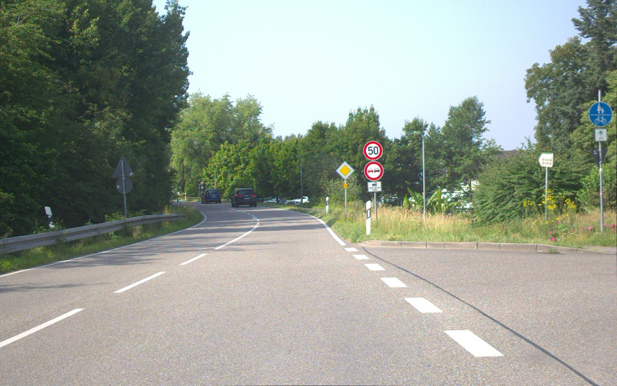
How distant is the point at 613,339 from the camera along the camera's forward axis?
31.5ft

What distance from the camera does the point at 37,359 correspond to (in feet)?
31.1

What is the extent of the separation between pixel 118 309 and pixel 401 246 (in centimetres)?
1182

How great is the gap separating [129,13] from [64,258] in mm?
44635

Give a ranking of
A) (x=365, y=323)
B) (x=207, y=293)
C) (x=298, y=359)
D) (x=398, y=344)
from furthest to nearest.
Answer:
(x=207, y=293)
(x=365, y=323)
(x=398, y=344)
(x=298, y=359)

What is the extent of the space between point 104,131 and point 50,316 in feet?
147

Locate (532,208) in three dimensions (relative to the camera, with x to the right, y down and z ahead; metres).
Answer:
(7.63, 0.65, 37.19)

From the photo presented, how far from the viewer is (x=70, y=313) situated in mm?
13073

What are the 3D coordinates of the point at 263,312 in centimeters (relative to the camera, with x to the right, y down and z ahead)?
(-49, 138, 1244)

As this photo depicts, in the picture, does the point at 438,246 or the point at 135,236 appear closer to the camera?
the point at 438,246

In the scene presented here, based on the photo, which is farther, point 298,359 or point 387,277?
point 387,277

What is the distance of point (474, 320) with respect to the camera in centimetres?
1122

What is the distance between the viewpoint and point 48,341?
10647 mm

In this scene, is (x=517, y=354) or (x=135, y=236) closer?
(x=517, y=354)

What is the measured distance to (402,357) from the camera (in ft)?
29.5

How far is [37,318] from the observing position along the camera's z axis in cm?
1266

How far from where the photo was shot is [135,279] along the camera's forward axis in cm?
1805

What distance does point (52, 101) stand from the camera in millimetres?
48052

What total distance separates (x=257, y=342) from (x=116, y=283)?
7.43 metres

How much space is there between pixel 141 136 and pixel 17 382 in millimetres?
57663

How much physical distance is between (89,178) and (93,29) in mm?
11982

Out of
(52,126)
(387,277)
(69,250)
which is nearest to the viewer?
(387,277)

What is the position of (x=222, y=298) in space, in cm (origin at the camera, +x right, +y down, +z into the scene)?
(-109, 140, 1426)
